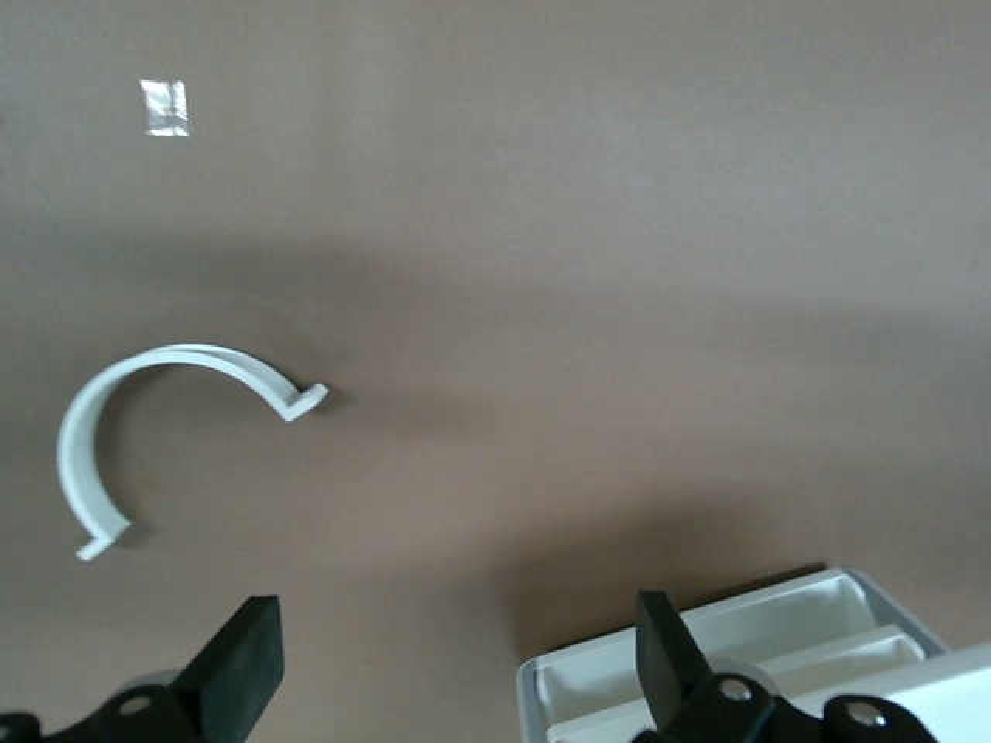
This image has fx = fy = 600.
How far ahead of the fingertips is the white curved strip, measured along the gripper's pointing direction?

approximately 22.6 cm

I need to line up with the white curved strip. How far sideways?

26.1 cm left

